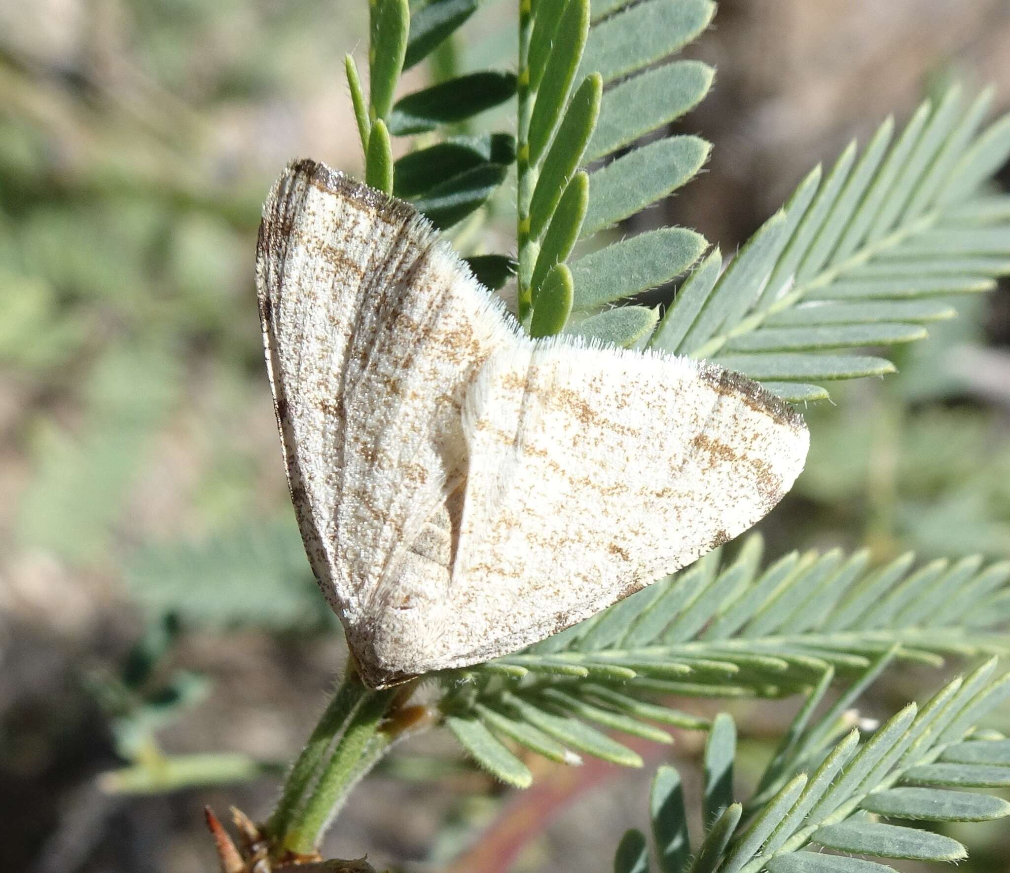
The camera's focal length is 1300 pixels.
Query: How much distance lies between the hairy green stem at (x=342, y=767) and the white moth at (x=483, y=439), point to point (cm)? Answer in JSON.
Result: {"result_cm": 1.2}
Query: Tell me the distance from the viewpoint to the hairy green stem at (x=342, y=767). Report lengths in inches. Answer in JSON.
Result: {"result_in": 1.8}
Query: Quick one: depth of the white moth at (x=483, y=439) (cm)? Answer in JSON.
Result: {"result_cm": 4.6}
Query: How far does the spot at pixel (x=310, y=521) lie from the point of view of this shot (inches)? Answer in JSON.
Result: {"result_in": 1.9}
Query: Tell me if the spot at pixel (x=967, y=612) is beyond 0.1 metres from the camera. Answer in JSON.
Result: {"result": false}
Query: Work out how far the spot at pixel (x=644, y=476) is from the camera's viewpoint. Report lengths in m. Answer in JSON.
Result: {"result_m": 0.046}
